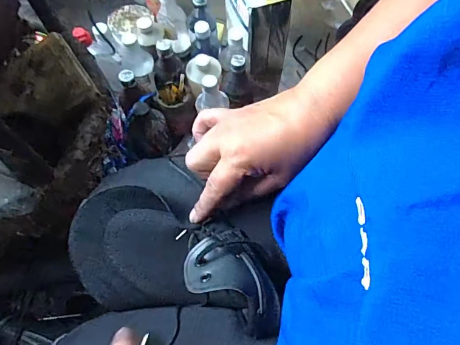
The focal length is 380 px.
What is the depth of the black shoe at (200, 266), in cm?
32.5
